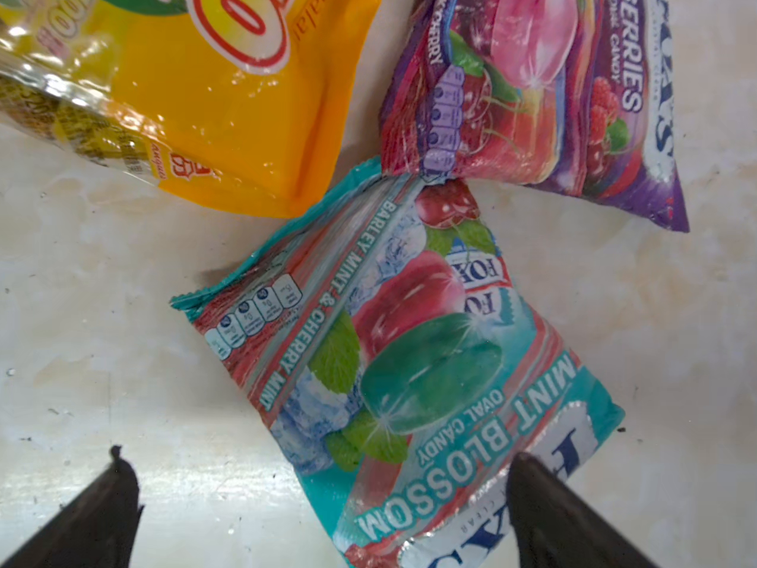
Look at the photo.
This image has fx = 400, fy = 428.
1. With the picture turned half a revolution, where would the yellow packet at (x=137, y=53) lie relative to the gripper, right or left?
Right.
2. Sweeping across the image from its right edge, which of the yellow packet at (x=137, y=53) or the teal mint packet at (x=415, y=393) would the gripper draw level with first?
The teal mint packet.
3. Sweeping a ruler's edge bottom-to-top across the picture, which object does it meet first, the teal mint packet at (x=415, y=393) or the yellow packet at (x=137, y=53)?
The teal mint packet.
